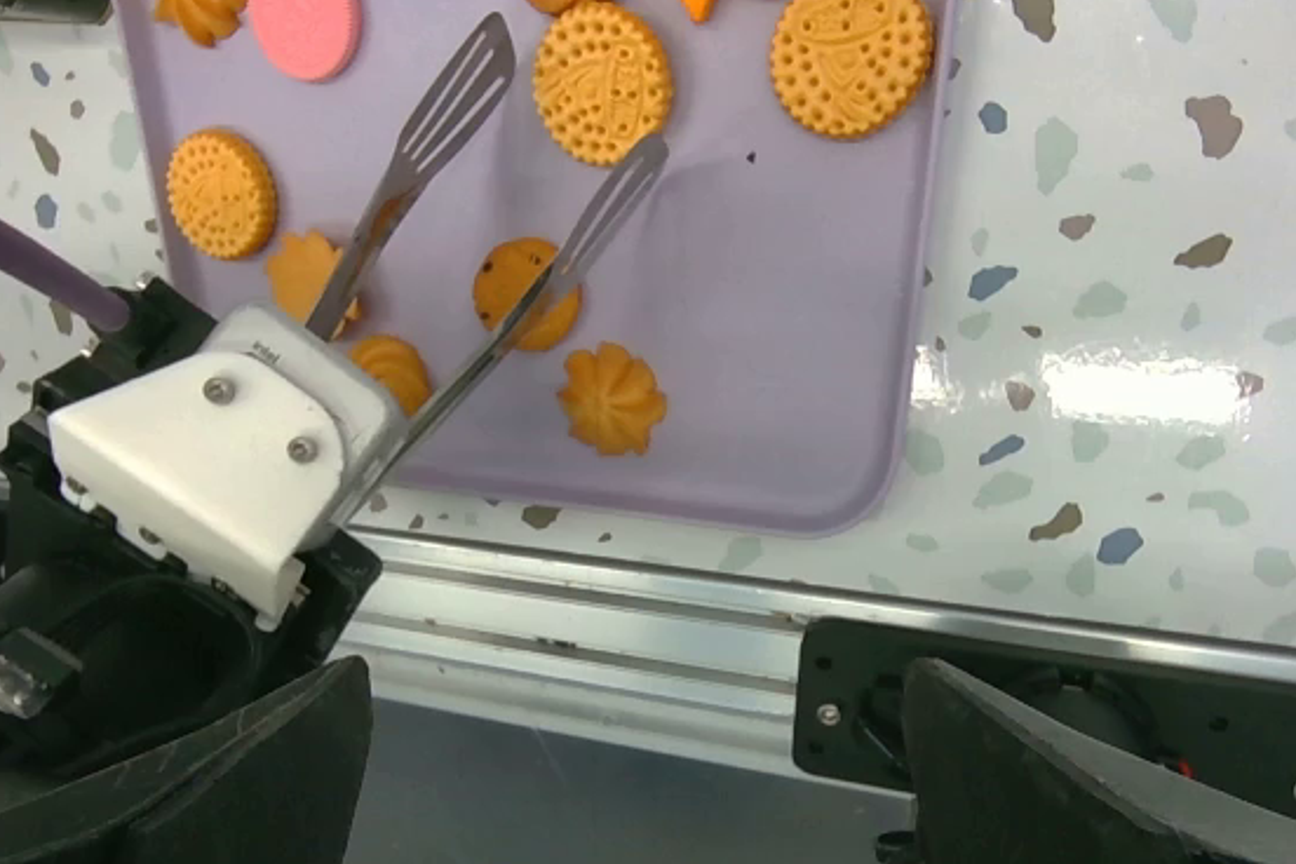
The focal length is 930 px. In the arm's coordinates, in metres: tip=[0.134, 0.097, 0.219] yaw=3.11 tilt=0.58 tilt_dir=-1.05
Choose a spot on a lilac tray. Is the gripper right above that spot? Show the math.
Lilac tray: pixel (761, 280)
Going straight down, the gripper lands at: (828, 411)
Gap right in the picture: about -0.026 m
Gap up in the picture: about 0.045 m
Picture right, in the arm's axes = (cos(yaw), sin(yaw)) = (cos(3.11), sin(3.11)) = (-1.000, 0.032)
Picture up, in the arm's axes = (-sin(yaw), cos(yaw)) = (-0.032, -1.000)
Move = gap right * picture right + gap up * picture up = -0.026 * (-1.000, 0.032) + 0.045 * (-0.032, -1.000) = (0.025, -0.046) m
Target = tip + move = (0.134, 0.097) + (0.025, -0.046) = (0.159, 0.051) m
Distance to move = sqrt(0.025^2 + (-0.046)^2) = 0.052 m
Lined up (within 0.02 m)? 0.052 >= 0.02, so no
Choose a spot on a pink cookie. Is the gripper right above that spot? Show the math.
Pink cookie: pixel (313, 34)
Going straight down, the gripper lands at: (828, 411)
Gap right in the picture: about -0.193 m
Gap up in the picture: about 0.127 m
Picture right, in the arm's axes = (cos(yaw), sin(yaw)) = (cos(3.11), sin(3.11)) = (-1.000, 0.032)
Picture up, in the arm's axes = (-sin(yaw), cos(yaw)) = (-0.032, -1.000)
Move = gap right * picture right + gap up * picture up = -0.193 * (-1.000, 0.032) + 0.127 * (-0.032, -1.000) = (0.189, -0.133) m
Target = tip + move = (0.134, 0.097) + (0.189, -0.133) = (0.323, -0.036) m
Distance to move = sqrt(0.189^2 + (-0.133)^2) = 0.231 m
Lined up (within 0.02 m)? 0.231 >= 0.02, so no
